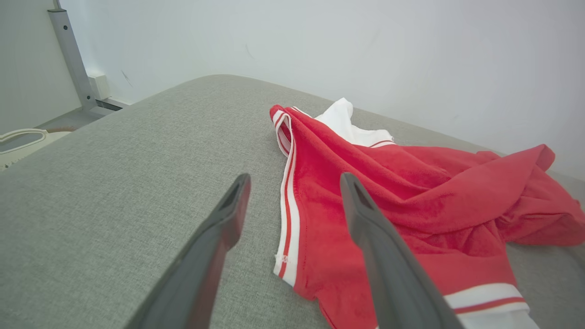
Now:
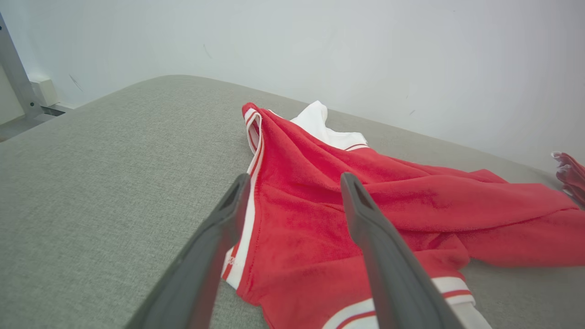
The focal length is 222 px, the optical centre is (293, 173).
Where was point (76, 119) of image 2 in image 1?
[137, 113]
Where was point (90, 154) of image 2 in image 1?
[153, 147]
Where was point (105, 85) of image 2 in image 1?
[153, 82]
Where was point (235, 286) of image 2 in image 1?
[291, 282]
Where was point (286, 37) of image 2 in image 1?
[328, 39]
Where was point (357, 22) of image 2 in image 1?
[403, 24]
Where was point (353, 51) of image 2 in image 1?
[397, 53]
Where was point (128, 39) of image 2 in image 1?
[177, 39]
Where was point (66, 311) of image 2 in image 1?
[138, 291]
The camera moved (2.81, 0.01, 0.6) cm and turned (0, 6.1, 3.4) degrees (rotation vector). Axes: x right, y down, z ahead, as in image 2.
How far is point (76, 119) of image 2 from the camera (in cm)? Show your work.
Same point in image 1: (137, 113)
Lens distortion: too large to triangulate
Depth ≈ 27.4 cm
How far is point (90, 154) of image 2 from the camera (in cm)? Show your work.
Same point in image 1: (153, 147)
Lens distortion: too large to triangulate
Depth ≈ 22.4 cm
